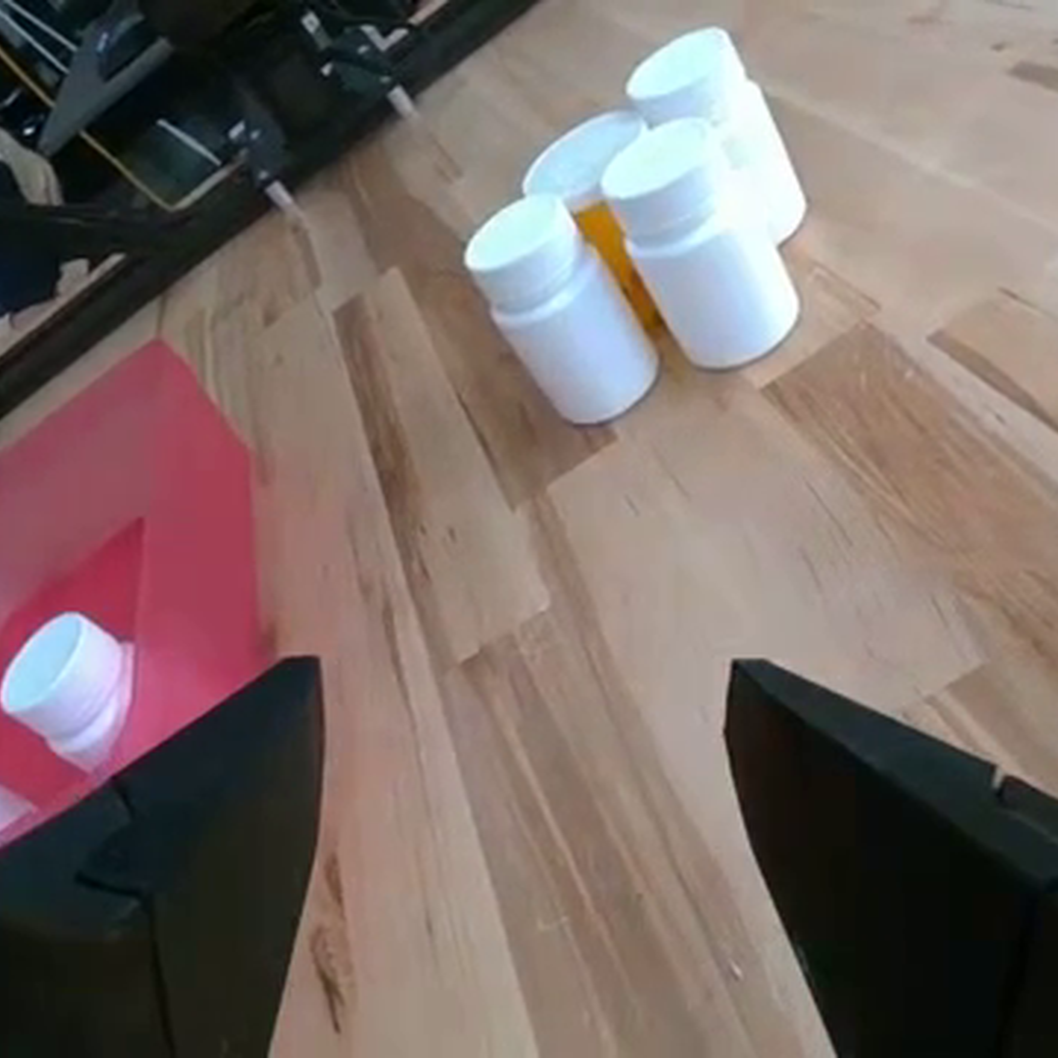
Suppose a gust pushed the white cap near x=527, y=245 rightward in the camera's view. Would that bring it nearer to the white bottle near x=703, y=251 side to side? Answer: yes
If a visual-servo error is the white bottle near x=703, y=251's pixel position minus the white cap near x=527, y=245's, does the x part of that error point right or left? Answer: right
